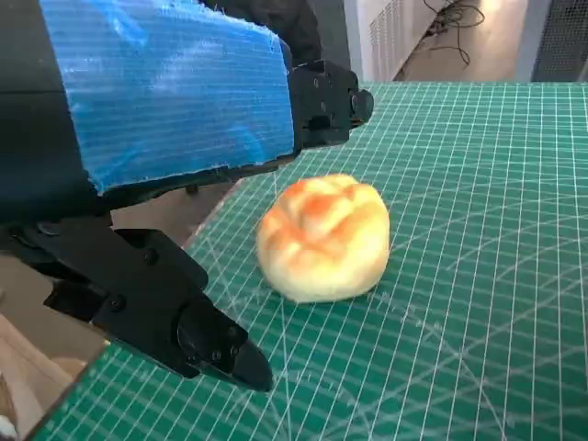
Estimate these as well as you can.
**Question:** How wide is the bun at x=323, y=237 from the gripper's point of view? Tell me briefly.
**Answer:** roughly 2.9 inches

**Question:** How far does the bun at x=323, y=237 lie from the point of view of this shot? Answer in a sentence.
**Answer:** Its depth is about 7.3 inches.

